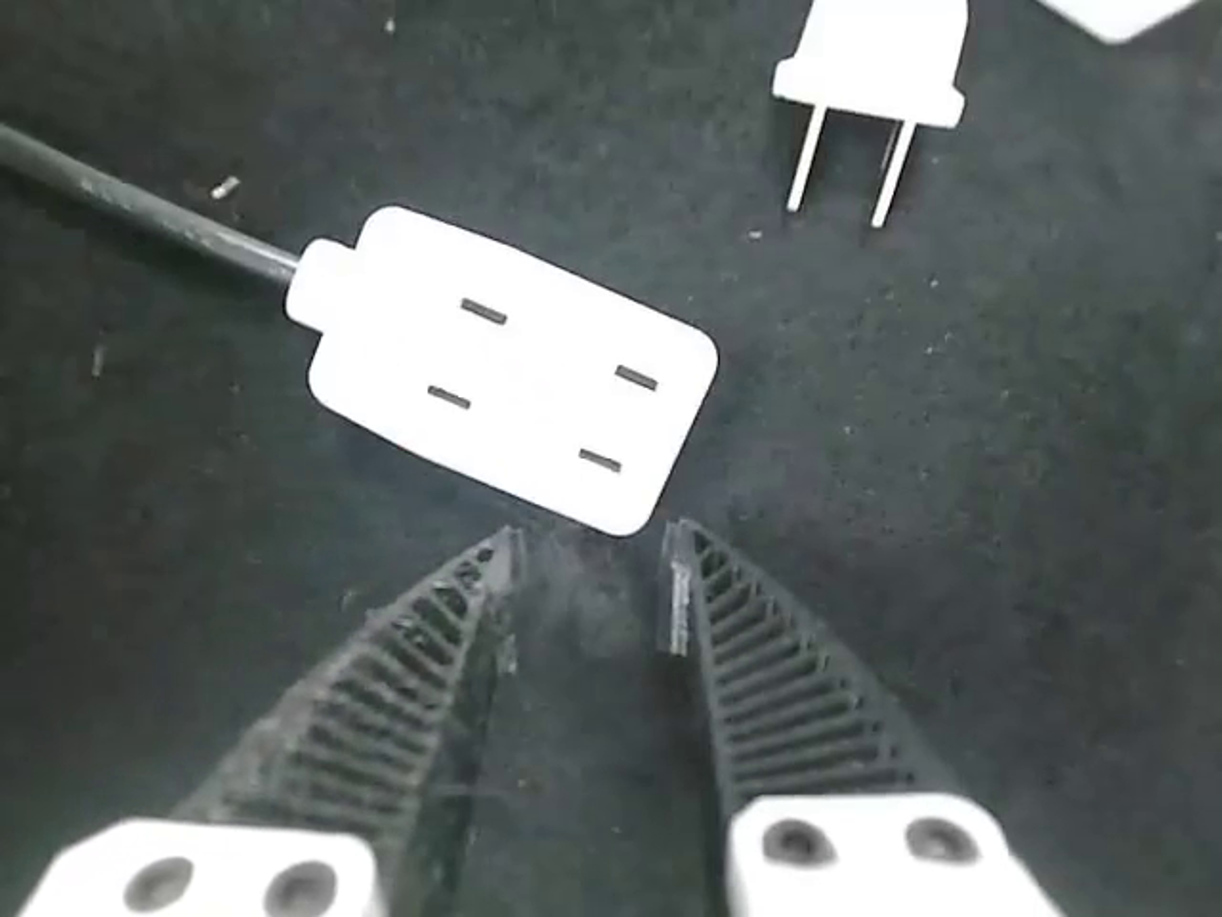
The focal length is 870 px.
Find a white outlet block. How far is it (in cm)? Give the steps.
Location: (506, 392)
Opposite edges: (295, 278), (682, 445)
Apparent span = sqrt((682 - 295)^2 + (445 - 278)^2) = 421 px
Actual span: about 5.9 cm
Depth = focal length * actual span / apparent span = 870 * 5.9 / 421 = 12.2 cm
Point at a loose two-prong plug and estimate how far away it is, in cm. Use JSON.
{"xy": [871, 67], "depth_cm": 11.4}
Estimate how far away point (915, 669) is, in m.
0.143
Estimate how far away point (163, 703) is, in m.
0.141
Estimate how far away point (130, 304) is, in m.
0.130
